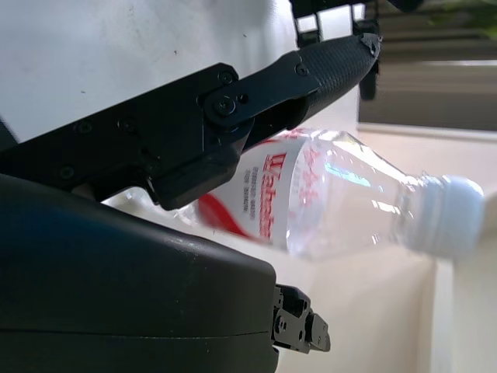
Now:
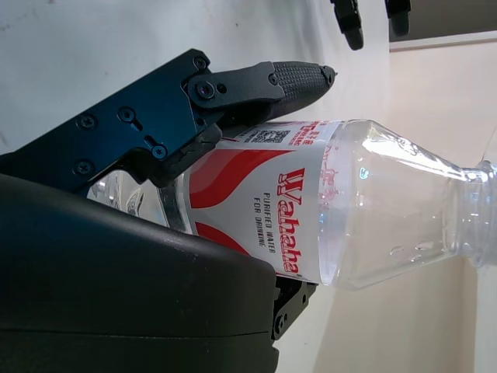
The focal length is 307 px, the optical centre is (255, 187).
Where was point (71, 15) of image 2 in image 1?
out of view
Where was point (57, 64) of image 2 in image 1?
out of view
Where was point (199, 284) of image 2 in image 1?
on the gripper
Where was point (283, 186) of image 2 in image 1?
moved
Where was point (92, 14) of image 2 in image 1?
out of view
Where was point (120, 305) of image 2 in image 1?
on the gripper
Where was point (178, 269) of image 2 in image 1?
on the gripper
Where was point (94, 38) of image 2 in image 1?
out of view
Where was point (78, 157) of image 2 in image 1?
on the gripper
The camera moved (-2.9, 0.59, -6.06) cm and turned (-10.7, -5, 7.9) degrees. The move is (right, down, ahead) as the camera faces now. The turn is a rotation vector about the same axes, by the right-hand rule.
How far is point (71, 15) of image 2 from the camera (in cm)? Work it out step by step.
Match in image 1: out of view, so can't triangulate
Depth ~ 13.7 cm
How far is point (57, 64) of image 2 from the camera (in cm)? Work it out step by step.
Match in image 1: out of view, so can't triangulate
Depth ~ 13.5 cm
